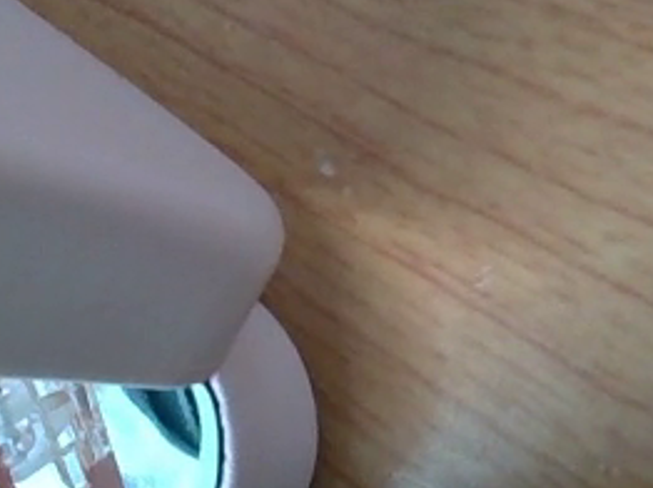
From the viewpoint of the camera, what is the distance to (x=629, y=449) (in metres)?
0.081

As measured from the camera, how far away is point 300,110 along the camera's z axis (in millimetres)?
103

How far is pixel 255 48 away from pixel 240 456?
4.5 centimetres

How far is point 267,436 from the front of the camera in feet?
0.307

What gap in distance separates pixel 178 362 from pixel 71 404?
2.7 centimetres

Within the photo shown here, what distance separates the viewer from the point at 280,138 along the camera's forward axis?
4.14 inches

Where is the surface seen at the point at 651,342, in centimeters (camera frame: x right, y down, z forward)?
(2.6, 0.8, 8.0)

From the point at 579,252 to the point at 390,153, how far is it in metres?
0.022

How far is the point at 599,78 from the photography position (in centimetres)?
8.4

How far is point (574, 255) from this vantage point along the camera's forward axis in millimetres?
85

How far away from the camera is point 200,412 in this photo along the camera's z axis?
92 mm

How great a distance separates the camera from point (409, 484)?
0.094 metres

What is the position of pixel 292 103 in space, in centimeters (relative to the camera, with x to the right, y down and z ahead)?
(-0.4, -1.5, 10.4)

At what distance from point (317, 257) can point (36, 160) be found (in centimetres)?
4.3

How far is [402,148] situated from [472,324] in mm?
19

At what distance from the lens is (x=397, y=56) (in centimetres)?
9.6

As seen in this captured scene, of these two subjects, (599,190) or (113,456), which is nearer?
(599,190)

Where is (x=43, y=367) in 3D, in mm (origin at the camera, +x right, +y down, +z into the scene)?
(-21, 9, 72)

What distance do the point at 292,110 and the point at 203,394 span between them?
32 mm
